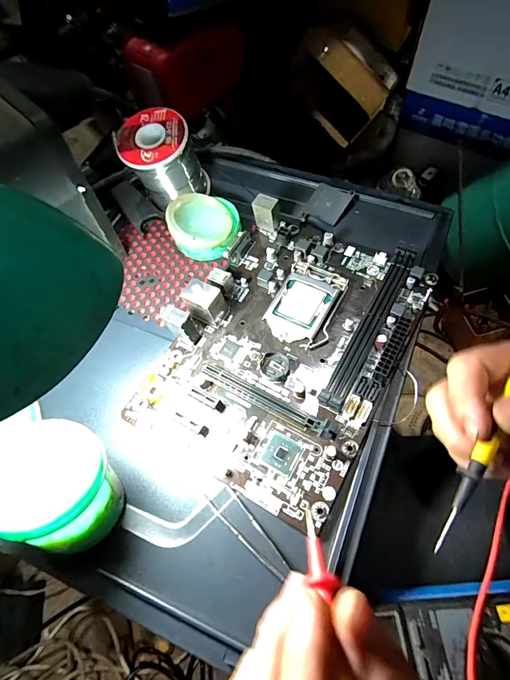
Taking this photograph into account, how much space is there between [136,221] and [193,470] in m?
0.24

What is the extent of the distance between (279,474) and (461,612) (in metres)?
0.14

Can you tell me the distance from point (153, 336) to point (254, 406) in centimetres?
11.0

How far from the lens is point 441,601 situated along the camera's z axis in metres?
0.22

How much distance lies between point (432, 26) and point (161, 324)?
0.63m

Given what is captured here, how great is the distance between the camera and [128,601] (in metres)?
0.22

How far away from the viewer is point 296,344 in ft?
0.91

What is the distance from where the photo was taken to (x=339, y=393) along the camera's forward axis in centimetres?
25.6

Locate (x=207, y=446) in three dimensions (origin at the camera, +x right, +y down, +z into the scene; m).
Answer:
(-0.034, 0.078, 0.256)

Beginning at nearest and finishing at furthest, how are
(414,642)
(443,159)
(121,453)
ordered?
(414,642) → (121,453) → (443,159)

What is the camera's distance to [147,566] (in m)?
0.22

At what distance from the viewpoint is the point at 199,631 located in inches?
8.06

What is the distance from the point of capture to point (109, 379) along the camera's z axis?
0.954 ft

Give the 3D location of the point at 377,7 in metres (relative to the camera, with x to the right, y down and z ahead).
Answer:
(0.205, -0.549, 0.588)

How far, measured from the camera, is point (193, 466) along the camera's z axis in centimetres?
25.2

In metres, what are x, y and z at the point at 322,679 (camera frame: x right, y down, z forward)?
(0.023, 0.113, 0.112)

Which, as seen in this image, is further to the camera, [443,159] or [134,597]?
[443,159]

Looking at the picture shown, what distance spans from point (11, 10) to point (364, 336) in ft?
4.99

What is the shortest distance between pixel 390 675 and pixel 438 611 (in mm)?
131

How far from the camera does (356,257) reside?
30.8 cm

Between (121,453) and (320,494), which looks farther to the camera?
(121,453)

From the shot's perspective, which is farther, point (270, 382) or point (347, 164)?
point (347, 164)

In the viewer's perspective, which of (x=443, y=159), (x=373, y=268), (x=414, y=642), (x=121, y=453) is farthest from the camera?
(x=443, y=159)
